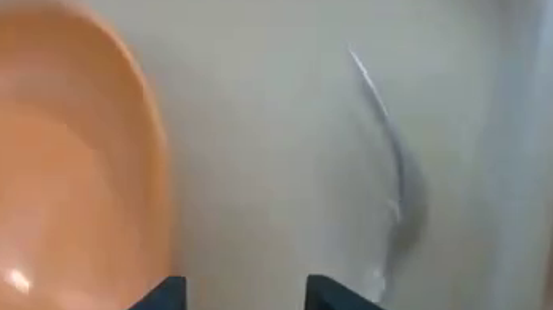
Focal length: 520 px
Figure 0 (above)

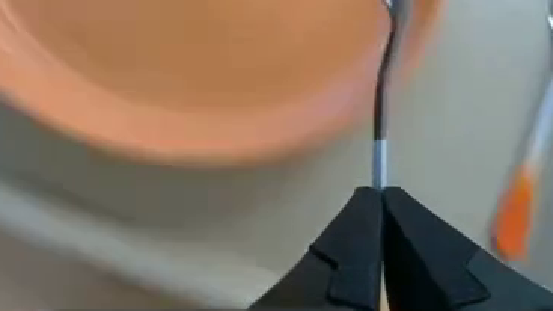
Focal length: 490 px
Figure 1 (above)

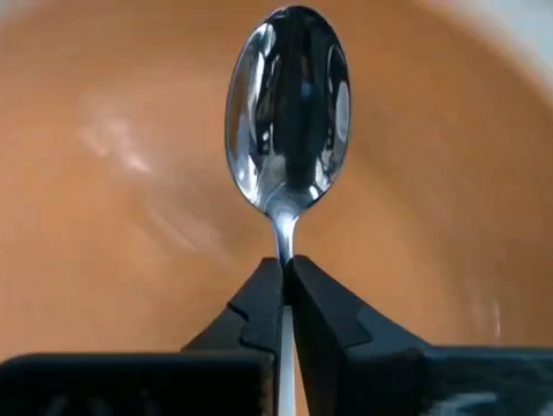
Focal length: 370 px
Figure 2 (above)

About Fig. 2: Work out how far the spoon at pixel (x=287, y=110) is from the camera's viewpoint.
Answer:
Roughly 97 millimeters from the viewpoint.
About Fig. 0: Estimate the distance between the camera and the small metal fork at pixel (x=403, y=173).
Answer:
Roughly 176 millimeters from the viewpoint.
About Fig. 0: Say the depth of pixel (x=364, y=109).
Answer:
Somewhere near 191 millimeters.
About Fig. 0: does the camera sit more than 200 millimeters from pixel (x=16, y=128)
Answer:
yes
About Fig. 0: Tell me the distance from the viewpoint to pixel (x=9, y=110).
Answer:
I'd estimate 246 millimeters.
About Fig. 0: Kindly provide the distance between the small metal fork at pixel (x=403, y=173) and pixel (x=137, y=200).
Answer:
Best guess: 100 millimeters.
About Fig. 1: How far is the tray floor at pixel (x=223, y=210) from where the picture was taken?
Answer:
242 millimeters or so.
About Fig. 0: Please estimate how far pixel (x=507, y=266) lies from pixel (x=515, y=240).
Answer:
It comes to 7 millimeters.
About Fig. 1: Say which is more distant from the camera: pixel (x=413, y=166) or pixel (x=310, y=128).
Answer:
pixel (x=413, y=166)
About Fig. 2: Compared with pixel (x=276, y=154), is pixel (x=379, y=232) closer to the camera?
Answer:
no
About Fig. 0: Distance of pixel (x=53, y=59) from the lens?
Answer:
Estimated at 235 millimeters.
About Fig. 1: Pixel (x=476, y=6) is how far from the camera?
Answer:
The depth is 281 millimeters.
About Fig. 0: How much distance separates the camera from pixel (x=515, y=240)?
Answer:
I'd estimate 138 millimeters.
